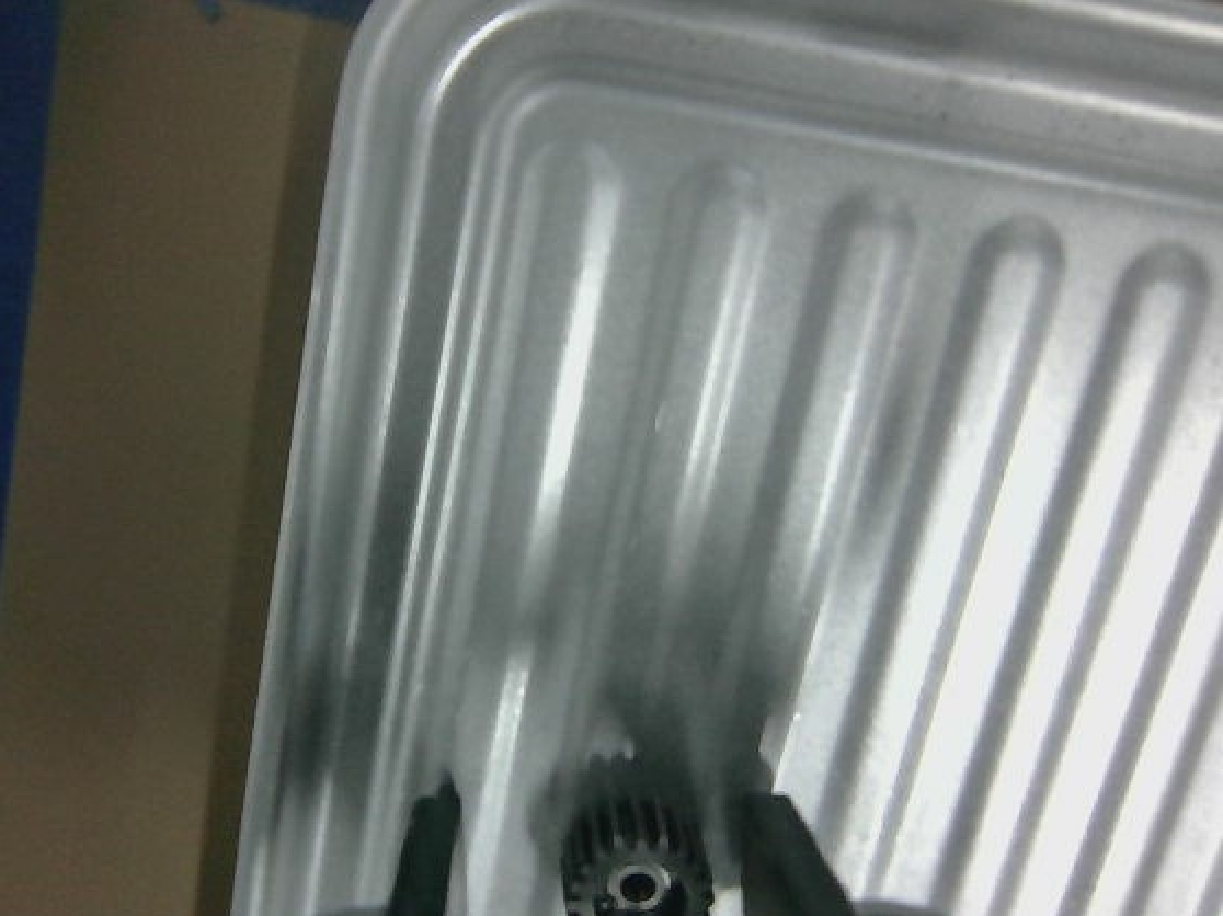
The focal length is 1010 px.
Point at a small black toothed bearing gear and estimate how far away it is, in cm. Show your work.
Position in the image: (636, 877)
Endpoints: (562, 861), (706, 861)
Size in pixels = 706 - 562 = 144 px
Physical size: about 2.1 cm
Distance = focal length * physical size / size in pixels = 1010 * 2.1 / 144 = 14.7 cm
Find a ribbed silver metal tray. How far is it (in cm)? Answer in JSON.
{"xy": [763, 399], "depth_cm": 13.7}
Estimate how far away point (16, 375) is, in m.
0.140
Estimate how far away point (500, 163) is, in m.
0.131
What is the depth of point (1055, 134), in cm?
12.9
